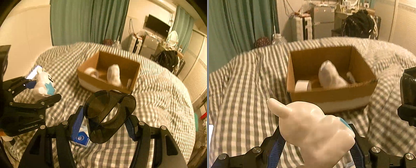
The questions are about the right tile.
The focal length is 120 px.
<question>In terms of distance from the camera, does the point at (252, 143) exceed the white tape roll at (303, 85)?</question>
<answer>No</answer>
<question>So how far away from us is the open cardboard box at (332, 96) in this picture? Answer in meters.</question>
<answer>0.272</answer>
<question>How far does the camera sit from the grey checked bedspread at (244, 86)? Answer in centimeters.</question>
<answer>30.9</answer>
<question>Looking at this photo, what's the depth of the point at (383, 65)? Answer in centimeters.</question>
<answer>44.3</answer>
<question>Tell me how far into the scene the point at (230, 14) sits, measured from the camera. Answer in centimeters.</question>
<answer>151.9</answer>
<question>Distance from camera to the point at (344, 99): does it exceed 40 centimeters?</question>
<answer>No</answer>
